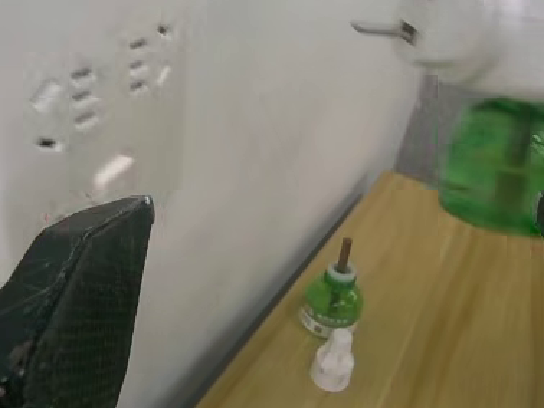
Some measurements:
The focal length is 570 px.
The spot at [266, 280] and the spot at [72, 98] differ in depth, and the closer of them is the spot at [72, 98].
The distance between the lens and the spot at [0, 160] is 0.130m.
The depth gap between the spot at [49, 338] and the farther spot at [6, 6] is 0.049m.
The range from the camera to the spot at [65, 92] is 0.138m.
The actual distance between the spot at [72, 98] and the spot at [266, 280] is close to 0.316m.
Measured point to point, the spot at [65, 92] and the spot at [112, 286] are 0.073m apart.
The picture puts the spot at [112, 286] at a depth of 0.083m.
